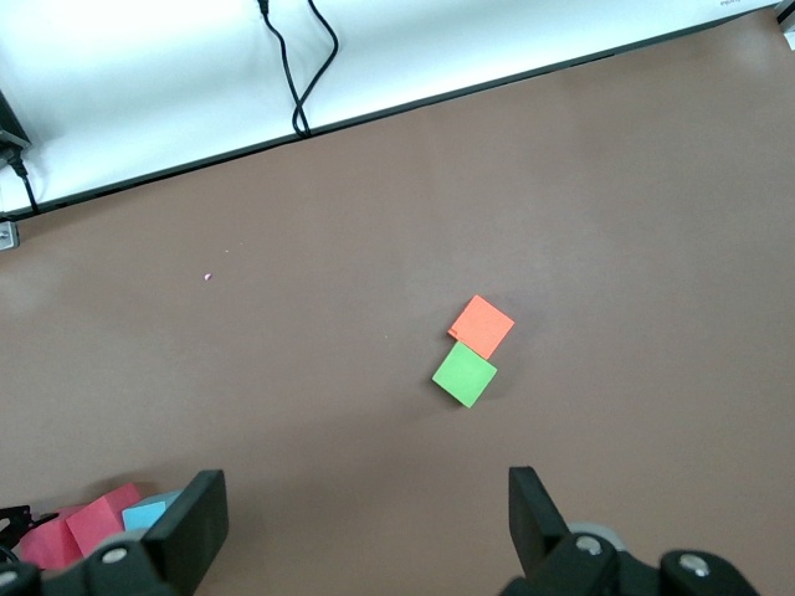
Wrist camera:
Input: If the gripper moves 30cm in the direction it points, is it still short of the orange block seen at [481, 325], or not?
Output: yep
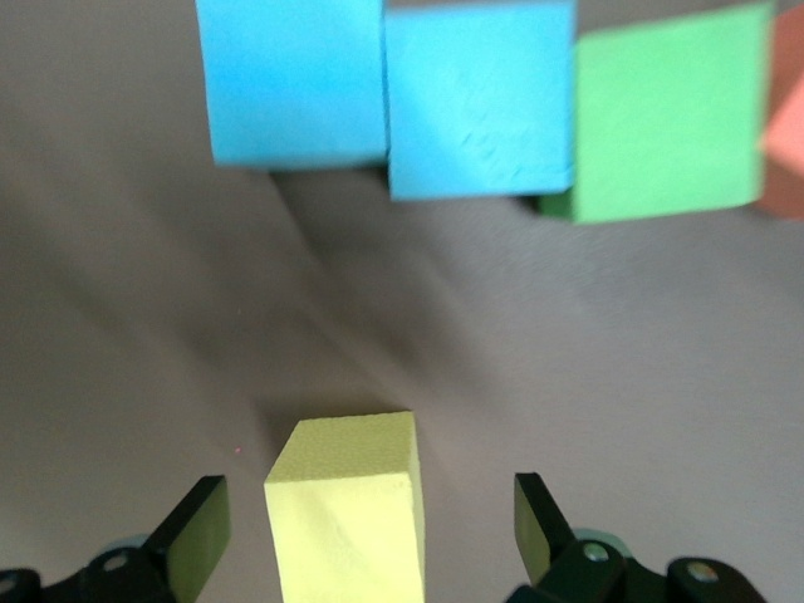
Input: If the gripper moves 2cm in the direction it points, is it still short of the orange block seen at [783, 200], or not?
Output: yep
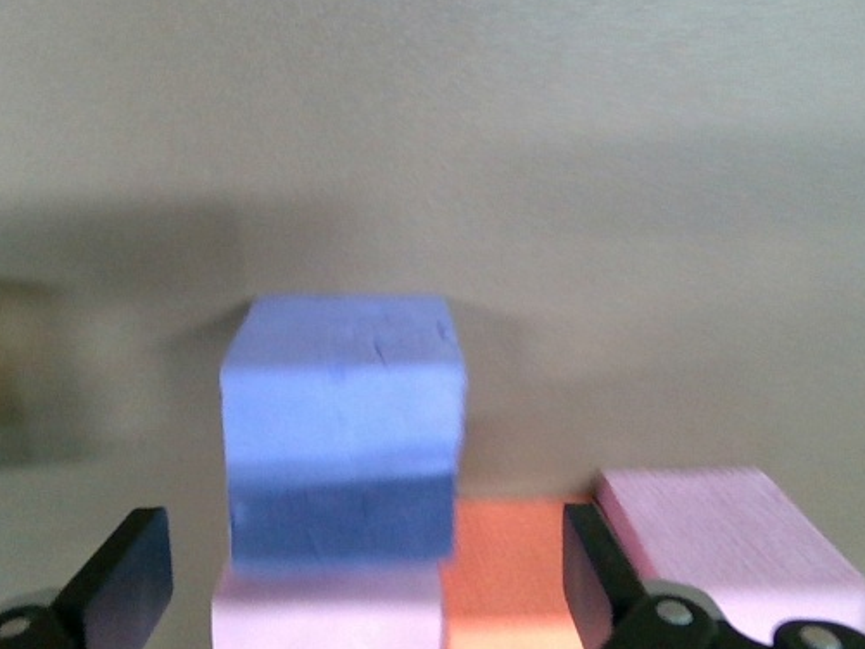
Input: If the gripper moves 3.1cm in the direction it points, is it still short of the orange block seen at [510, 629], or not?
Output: nope
